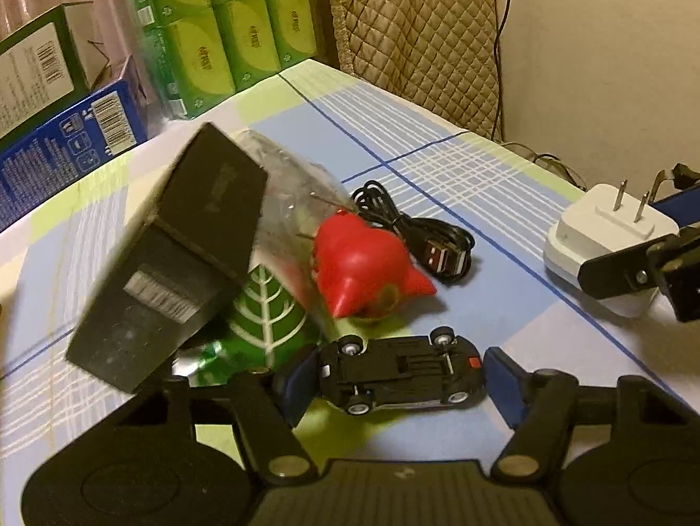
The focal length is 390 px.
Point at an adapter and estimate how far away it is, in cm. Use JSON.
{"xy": [605, 220], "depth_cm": 17.4}
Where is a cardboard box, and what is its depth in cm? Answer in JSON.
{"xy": [179, 261], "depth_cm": 11.5}
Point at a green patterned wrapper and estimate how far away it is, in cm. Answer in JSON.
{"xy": [267, 325], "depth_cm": 16.2}
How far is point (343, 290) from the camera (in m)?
0.165
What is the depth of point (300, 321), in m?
0.172
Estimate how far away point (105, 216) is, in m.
0.290
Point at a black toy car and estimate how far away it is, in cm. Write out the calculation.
Position in the image: (436, 370)
Opposite edges: (398, 337), (403, 408)
Span in the image = sqrt((403 - 398)^2 + (408 - 337)^2) = 71 px
Real span ≈ 2.8 cm
Distance = focal length * real span / span in the image = 390 * 2.8 / 71 = 15.4 cm
